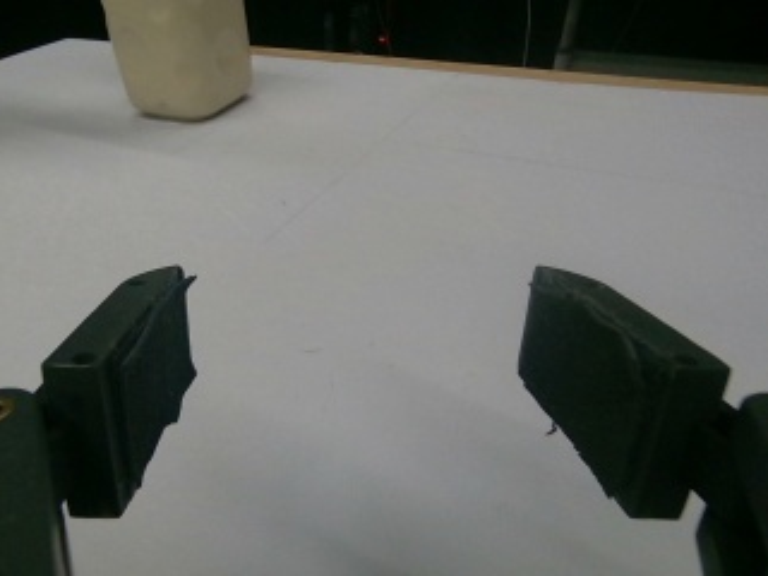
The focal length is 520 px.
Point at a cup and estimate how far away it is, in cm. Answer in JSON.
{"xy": [176, 56], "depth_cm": 34.9}
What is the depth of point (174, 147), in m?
0.349
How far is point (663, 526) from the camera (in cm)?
12.9
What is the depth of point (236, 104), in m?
0.409
